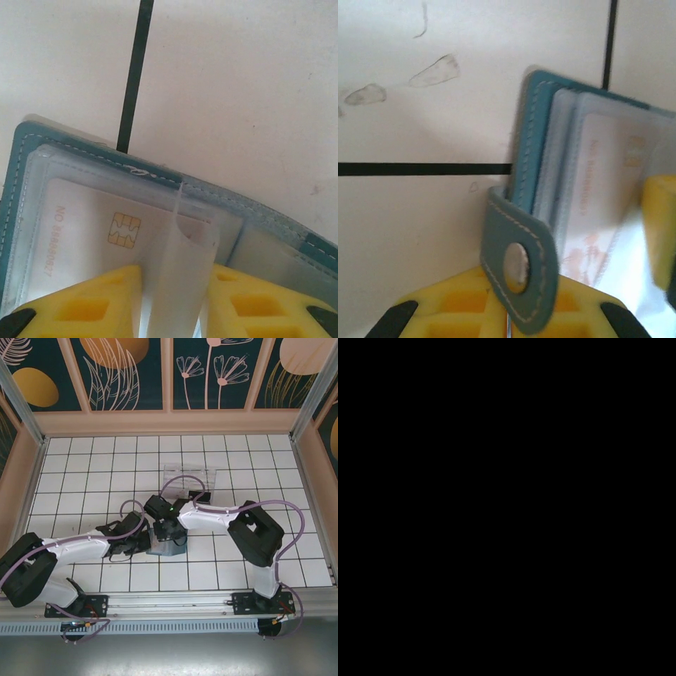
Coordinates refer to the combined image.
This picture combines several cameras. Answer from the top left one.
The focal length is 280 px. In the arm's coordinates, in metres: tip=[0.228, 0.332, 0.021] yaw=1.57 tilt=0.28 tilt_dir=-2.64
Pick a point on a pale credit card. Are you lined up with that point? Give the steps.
Pale credit card: at (88, 226)
Where the gripper would land: (168, 280)
Error right in the image ≈ -0.025 m
Error up in the image ≈ 0.019 m
Image right, in the arm's axes = (cos(yaw), sin(yaw)) = (cos(1.57), sin(1.57)) = (0.001, 1.000)
Image up, in the arm's axes = (-sin(yaw), cos(yaw)) = (-1.000, 0.001)
Move = error right × image right + error up × image up = -0.025 × (0.001, 1.000) + 0.019 × (-1.000, 0.001) = (-0.019, -0.025) m
New position = tip + move = (0.228, 0.332) + (-0.019, -0.025) = (0.209, 0.307) m
Length of the move = √((-0.019)² + (-0.025)²) = 0.031 m
Lined up (within 0.02 m)? 0.031 ≥ 0.02, so no
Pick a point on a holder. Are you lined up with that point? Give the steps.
Holder: at (9, 194)
Where the gripper would land: (168, 280)
Error right in the image ≈ -0.055 m
Error up in the image ≈ 0.027 m
Image right, in the arm's axes = (cos(yaw), sin(yaw)) = (cos(1.57), sin(1.57)) = (0.001, 1.000)
Image up, in the arm's axes = (-sin(yaw), cos(yaw)) = (-1.000, 0.001)
Move = error right × image right + error up × image up = -0.055 × (0.001, 1.000) + 0.027 × (-1.000, 0.001) = (-0.027, -0.055) m
New position = tip + move = (0.228, 0.332) + (-0.027, -0.055) = (0.201, 0.277) m
Length of the move = √((-0.027)² + (-0.055)²) = 0.061 m
Lined up (within 0.02 m)? 0.061 ≥ 0.02, so no
